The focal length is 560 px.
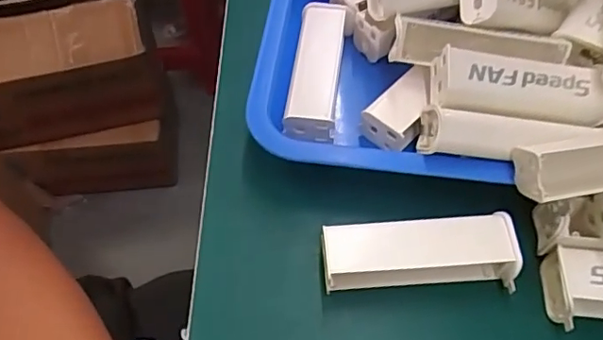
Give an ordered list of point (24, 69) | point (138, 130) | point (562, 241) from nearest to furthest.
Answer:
point (562, 241)
point (24, 69)
point (138, 130)

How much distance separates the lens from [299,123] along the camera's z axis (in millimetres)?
348

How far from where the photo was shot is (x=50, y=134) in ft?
3.38

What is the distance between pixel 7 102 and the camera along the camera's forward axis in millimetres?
945

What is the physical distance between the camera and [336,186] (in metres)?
0.32

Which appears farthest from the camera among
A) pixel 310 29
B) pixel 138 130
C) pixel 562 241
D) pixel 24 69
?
pixel 138 130

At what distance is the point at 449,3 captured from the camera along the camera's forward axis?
36.6cm

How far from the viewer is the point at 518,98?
1.053 feet

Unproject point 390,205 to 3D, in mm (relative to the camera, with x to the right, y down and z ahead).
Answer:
(49, 20, 313)

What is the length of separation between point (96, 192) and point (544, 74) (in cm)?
103.4

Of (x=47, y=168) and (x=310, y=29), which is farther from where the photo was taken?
(x=47, y=168)

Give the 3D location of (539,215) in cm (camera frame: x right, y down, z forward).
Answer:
(13.5, 2.6, 32.0)

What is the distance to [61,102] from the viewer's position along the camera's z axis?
96.8 centimetres

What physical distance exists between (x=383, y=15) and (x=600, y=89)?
0.14m

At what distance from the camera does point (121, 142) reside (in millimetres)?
1070

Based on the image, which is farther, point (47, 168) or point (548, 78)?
point (47, 168)

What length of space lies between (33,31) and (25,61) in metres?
0.05

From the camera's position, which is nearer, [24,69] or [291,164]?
[291,164]

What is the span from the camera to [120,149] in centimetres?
108.6

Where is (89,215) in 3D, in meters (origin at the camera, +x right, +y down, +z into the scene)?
(-0.425, 0.092, 1.108)

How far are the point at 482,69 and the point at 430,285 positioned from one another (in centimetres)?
12.6

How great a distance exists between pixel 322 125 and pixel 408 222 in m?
0.08

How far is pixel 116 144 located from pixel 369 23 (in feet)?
2.64
